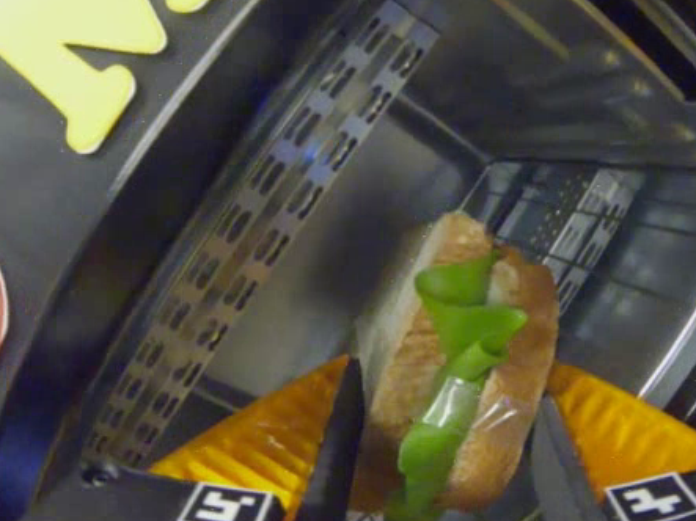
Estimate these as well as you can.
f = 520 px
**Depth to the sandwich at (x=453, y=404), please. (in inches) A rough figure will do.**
4

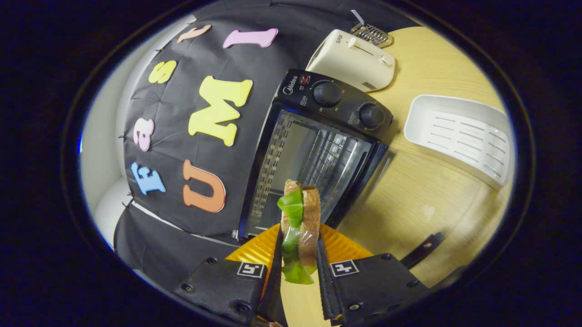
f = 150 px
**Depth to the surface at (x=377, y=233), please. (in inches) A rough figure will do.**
7

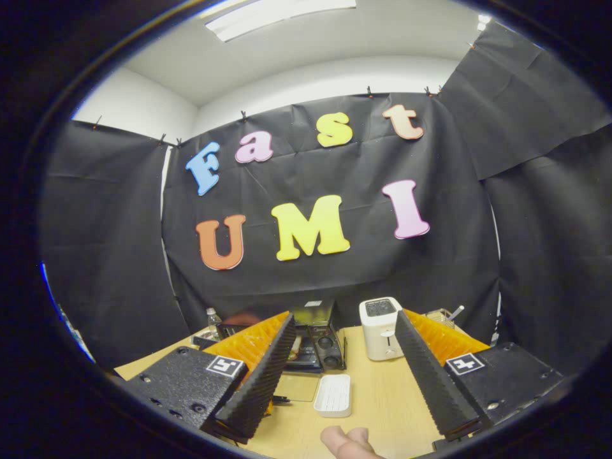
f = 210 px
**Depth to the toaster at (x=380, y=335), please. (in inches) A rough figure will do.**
18

